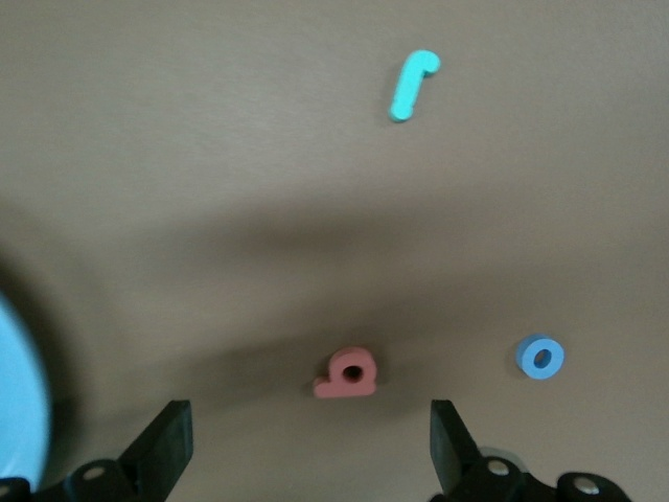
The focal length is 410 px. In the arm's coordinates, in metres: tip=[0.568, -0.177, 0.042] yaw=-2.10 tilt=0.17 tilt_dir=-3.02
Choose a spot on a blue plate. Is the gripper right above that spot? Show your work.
Blue plate: pixel (24, 387)
Where the gripper would land: (308, 351)
Error right in the picture ~ -0.131 m
Error up in the picture ~ 0.000 m
Picture right, in the arm's axes = (cos(yaw), sin(yaw)) = (cos(-2.10), sin(-2.10)) = (-0.505, -0.863)
Picture up, in the arm's axes = (-sin(yaw), cos(yaw)) = (0.863, -0.505)
Move = error right * picture right + error up * picture up = -0.131 * (-0.505, -0.863) + 0.000 * (0.863, -0.505) = (0.066, 0.113) m
Target = tip + move = (0.568, -0.177) + (0.066, 0.113) = (0.634, -0.064) m
Length of the move = sqrt(0.066**2 + 0.113**2) = 0.131 m
Lined up (within 0.02 m)? 0.131 >= 0.02, so no
